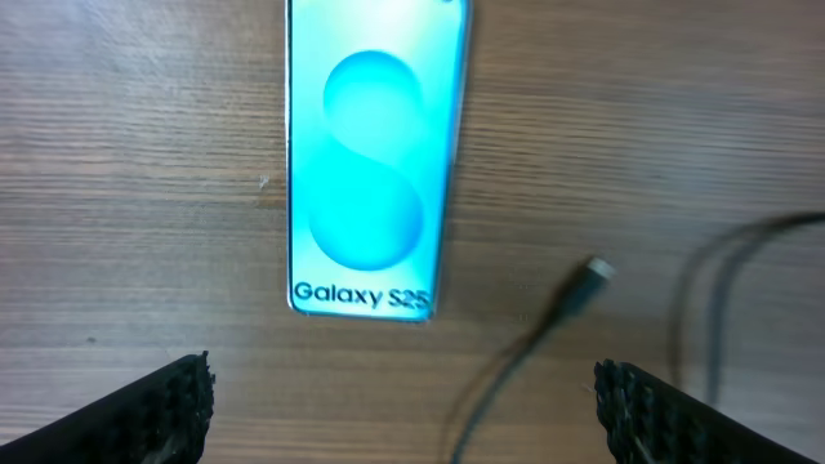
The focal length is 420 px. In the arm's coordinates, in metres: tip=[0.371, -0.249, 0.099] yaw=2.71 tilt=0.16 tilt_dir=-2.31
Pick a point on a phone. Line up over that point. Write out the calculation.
Phone: pixel (377, 50)
Going straight down, the gripper lands at: (399, 239)
Error right in the image ≈ -0.010 m
Error up in the image ≈ 0.080 m
Image right, in the arm's axes = (cos(yaw), sin(yaw)) = (cos(2.71), sin(2.71)) = (-0.908, 0.418)
Image up, in the arm's axes = (-sin(yaw), cos(yaw)) = (-0.418, -0.908)
Move = error right × image right + error up × image up = -0.010 × (-0.908, 0.418) + 0.080 × (-0.418, -0.908) = (-0.024, -0.077) m
New position = tip + move = (0.371, -0.249) + (-0.024, -0.077) = (0.347, -0.326) m
Length of the move = √((-0.024)² + (-0.077)²) = 0.081 m
Lined up before the move (within 0.02 m)? 0.081 ≥ 0.02, so no
